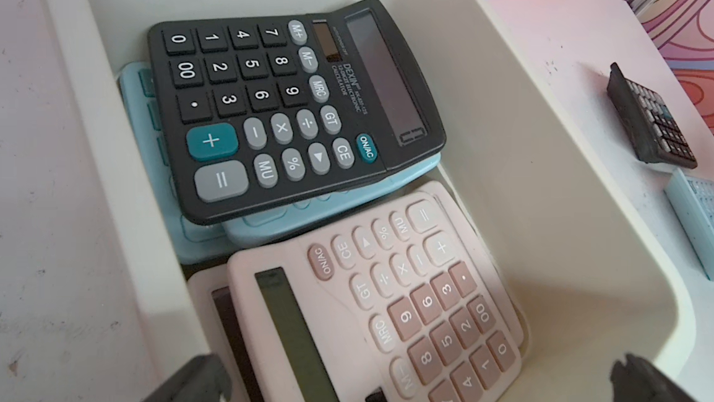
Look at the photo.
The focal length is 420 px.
Determine whether the black calculator at (299, 112) is narrower than 70 mm.
[A] Yes [B] No

[B]

Depth reading at the white calculator at (382, 329)?
[A] 207 mm [B] 433 mm

[A]

What's the depth to the black calculator at (299, 112)?
[A] 490 mm [B] 234 mm

[B]

Calculate the distance from the light blue calculator at (200, 241) to the black calculator at (299, 112).
[A] 20 mm [B] 159 mm [C] 79 mm [D] 40 mm

[C]

